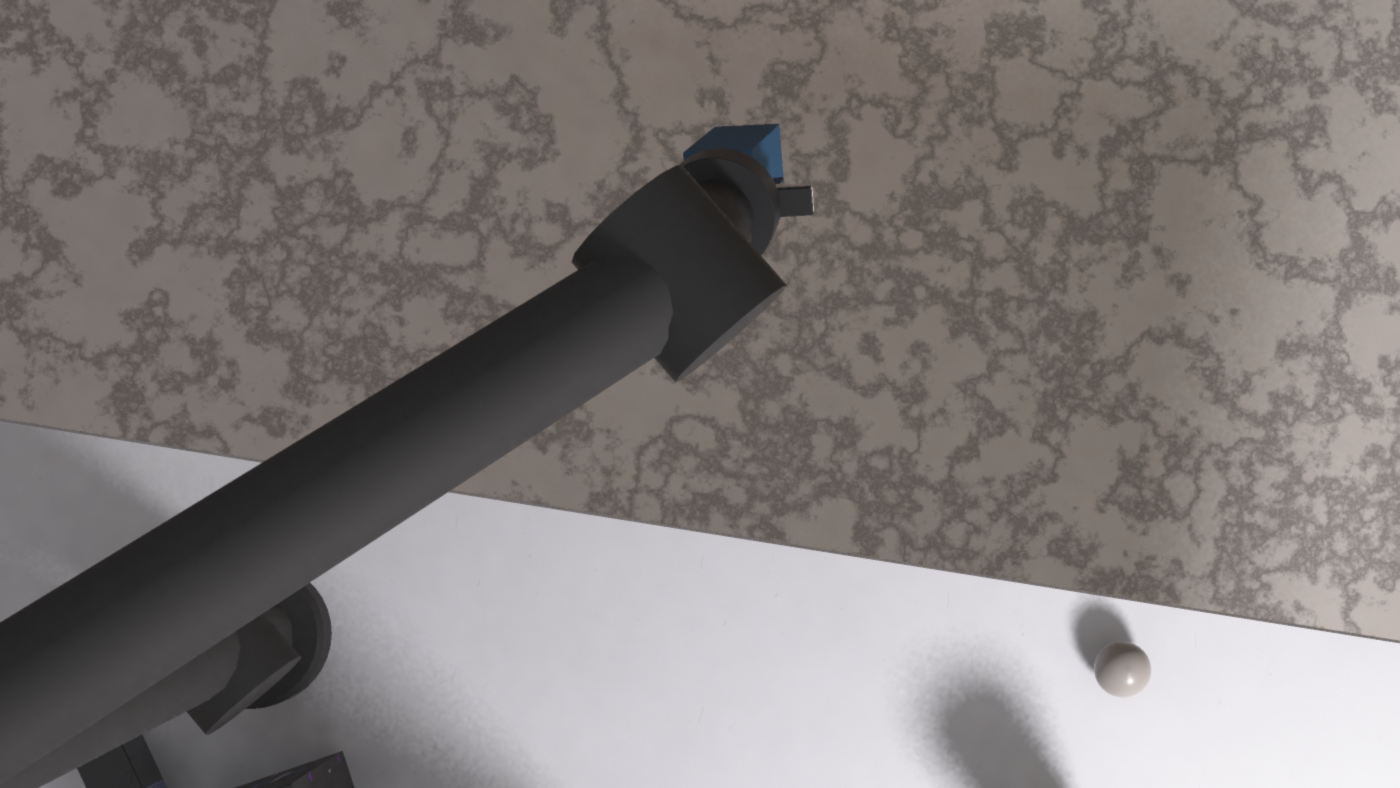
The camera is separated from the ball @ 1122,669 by 129cm.
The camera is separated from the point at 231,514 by 83cm.
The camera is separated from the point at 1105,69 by 212cm.
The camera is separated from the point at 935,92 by 212cm.
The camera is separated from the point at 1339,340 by 210cm.
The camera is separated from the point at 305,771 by 123cm.
